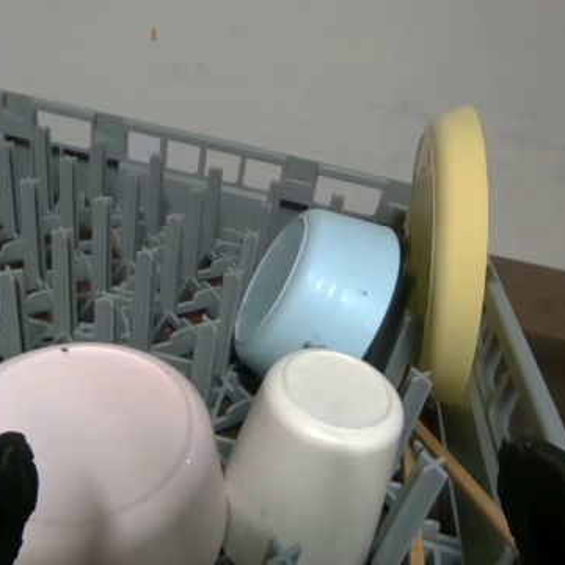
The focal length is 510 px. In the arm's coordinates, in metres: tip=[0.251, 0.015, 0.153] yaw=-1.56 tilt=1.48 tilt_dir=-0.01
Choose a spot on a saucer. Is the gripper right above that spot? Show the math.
Saucer: at (451, 251)
Going straight down, the gripper lands: below the picture
Offset right in the picture ≈ 0.095 m
Offset up in the picture ≈ 0.150 m
Picture right, in the arm's axes = (cos(yaw), sin(yaw)) = (cos(-1.56), sin(-1.56)) = (0.011, -1.000)
Picture up, in the arm's axes = (-sin(yaw), cos(yaw)) = (1.000, 0.011)
Move = offset right * picture right + offset up * picture up = 0.095 * (0.011, -1.000) + 0.150 * (1.000, 0.011) = (0.151, -0.093) m
Goal = tip + move = (0.251, 0.015) + (0.151, -0.093) = (0.402, -0.078) m
Length of the move = sqrt(0.151^2 + (-0.093)^2) = 0.177 m
Lined up (within 0.02 m)? 0.177 >= 0.02, so no
